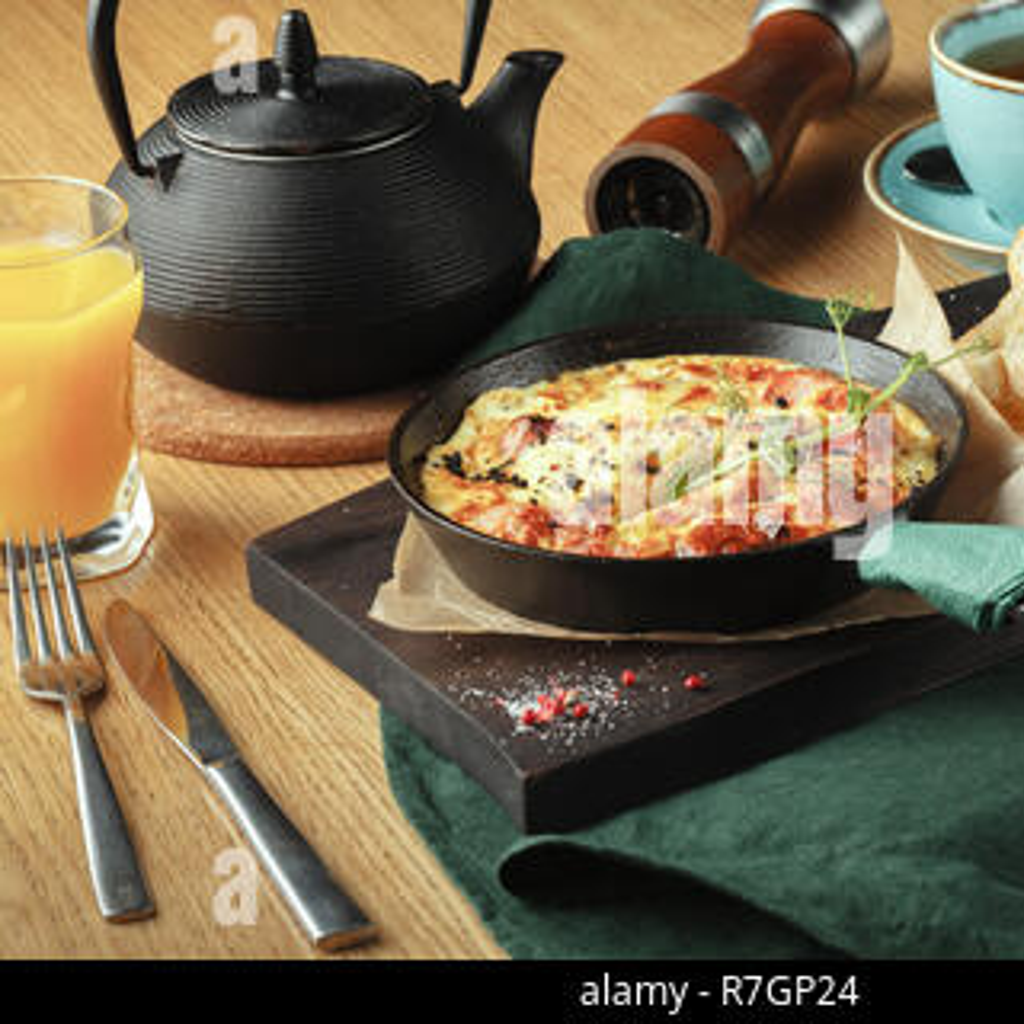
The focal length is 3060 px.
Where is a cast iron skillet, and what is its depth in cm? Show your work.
Position in the image: (660, 580)
Edges: (417, 516), (955, 459)
Size in the image = √((955 - 417)² + (516 - 459)²) = 541 px
Physical size ≈ 16.2 cm
Distance = focal length × physical size / size in the image = 3060 × 16.2 / 541 = 91.6 cm
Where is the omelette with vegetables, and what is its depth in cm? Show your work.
Position in the image: (676, 459)
Edges: (420, 478), (939, 446)
Size in the image = √((939 - 420)² + (478 - 446)²) = 520 px
Physical size ≈ 16.4 cm
Distance = focal length × physical size / size in the image = 3060 × 16.4 / 520 = 96.5 cm
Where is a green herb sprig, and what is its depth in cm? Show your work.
Position in the image: (852, 404)
Edges: (670, 494), (984, 340)
Size in the image = √((984 - 670)² + (494 - 340)²) = 350 px
Physical size ≈ 10.8 cm
Distance = focal length × physical size / size in the image = 3060 × 10.8 / 350 = 94.4 cm
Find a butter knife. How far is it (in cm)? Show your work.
Position in the image: (235, 782)
Edges: (110, 606), (350, 945)
Size in the image = √((350 - 110)² + (945 - 606)²) = 415 px
Physical size ≈ 12.3 cm
Distance = focal length × physical size / size in the image = 3060 × 12.3 / 415 = 90.7 cm
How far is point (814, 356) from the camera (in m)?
1.025
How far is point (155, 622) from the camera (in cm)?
98.7
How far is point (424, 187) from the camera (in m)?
1.064
